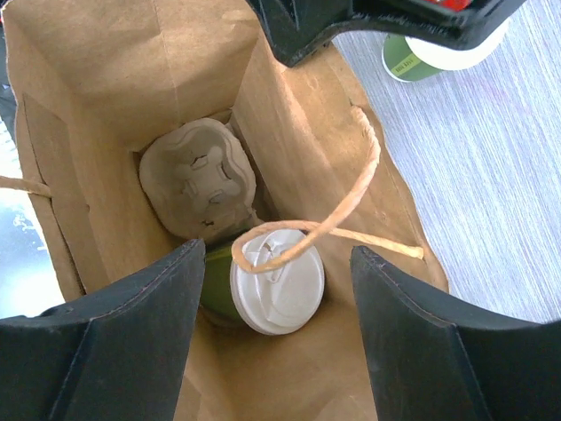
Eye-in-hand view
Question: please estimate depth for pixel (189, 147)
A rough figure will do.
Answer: 0.32 m

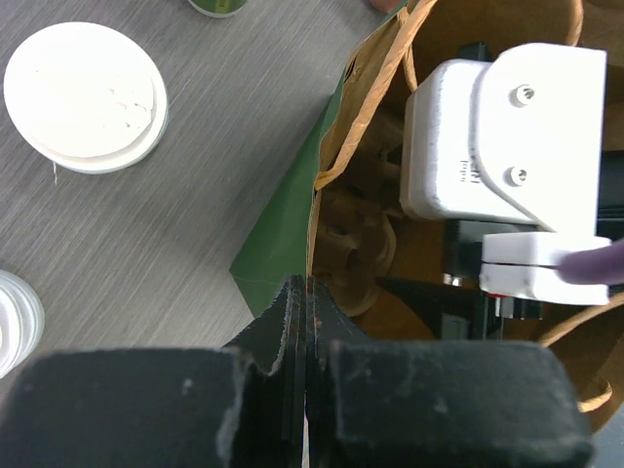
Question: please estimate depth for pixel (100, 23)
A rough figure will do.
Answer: 0.33 m

